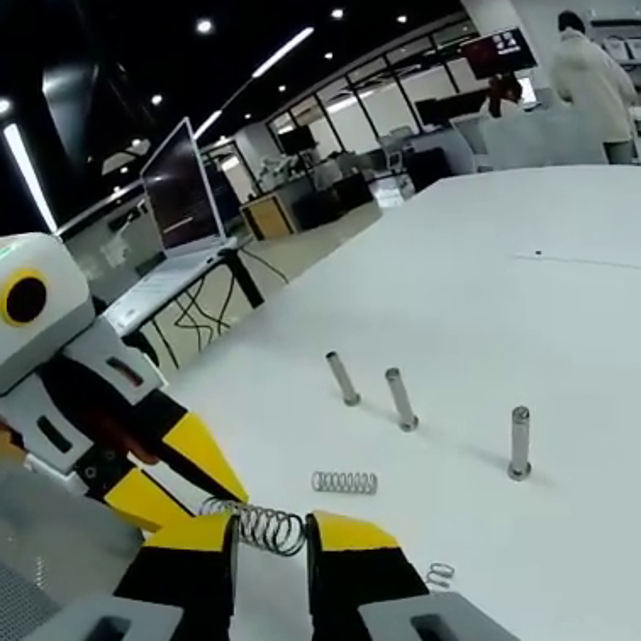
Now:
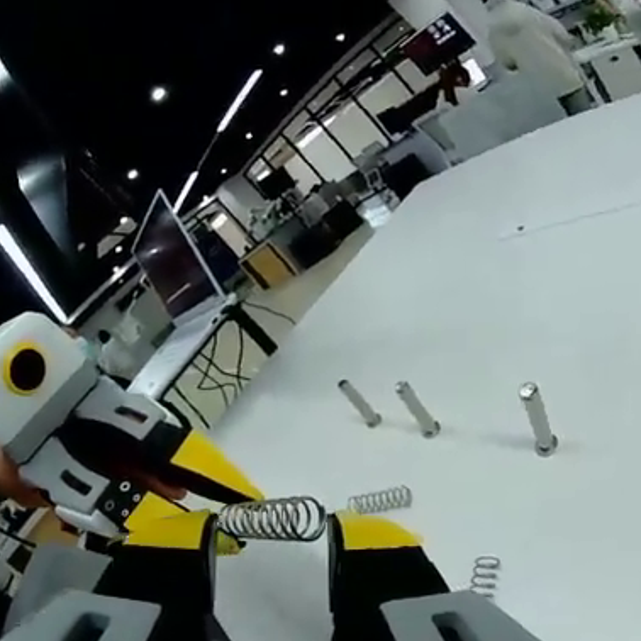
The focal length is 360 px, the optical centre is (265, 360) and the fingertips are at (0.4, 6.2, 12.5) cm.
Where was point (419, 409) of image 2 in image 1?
[403, 400]
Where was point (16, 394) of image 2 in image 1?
[7, 324]
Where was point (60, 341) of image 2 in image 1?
[66, 273]
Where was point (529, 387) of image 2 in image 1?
[522, 412]
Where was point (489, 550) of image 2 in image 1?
[447, 558]
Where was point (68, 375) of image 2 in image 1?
[66, 312]
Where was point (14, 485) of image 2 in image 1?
out of view
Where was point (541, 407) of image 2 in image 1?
[527, 433]
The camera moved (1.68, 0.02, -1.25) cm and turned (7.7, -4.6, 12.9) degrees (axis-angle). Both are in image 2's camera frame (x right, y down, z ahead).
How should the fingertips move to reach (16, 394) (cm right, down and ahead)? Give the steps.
In image 1: (7, 324)
Lens distortion: too large to triangulate
Estimated depth ≈ 15.4 cm
Right of the camera ≈ -13.0 cm
Down from the camera ≈ 1.8 cm
From the fingertips = (right, down, depth) - fingertips = (-13.0, 1.8, 15.4) - (0.4, 6.2, 12.5) = (-13.4, -4.4, 2.9) cm
Between the fingers? no
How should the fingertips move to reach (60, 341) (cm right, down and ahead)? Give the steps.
In image 1: (66, 273)
Lens distortion: too large to triangulate
Estimated depth ≈ 17.7 cm
Right of the camera ≈ -11.4 cm
Down from the camera ≈ -1.1 cm
From the fingertips = (right, down, depth) - fingertips = (-11.4, -1.1, 17.7) - (0.4, 6.2, 12.5) = (-11.8, -7.3, 5.2) cm
Between the fingers? no
